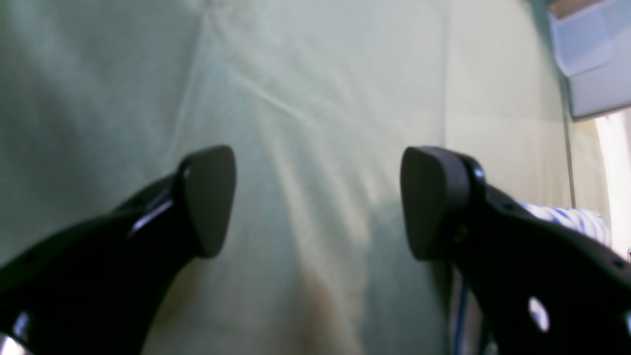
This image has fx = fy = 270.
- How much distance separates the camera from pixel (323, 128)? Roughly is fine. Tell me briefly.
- Pixel (323, 128) sits about 19 centimetres away.
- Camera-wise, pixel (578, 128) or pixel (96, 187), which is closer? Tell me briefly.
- Pixel (96, 187), it seems.
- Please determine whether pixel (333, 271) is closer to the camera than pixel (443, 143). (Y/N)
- Y
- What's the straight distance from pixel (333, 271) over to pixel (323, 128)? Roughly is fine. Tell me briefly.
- Roughly 10 centimetres in a straight line.
